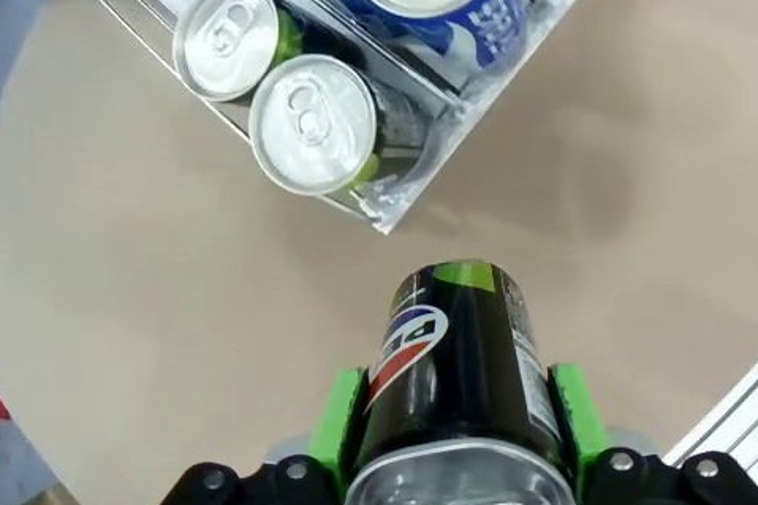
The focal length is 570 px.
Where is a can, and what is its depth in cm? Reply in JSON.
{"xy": [461, 493], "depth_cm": 10.2}
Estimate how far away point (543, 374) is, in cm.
14.9
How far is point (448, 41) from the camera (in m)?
0.224
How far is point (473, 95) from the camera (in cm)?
31.2
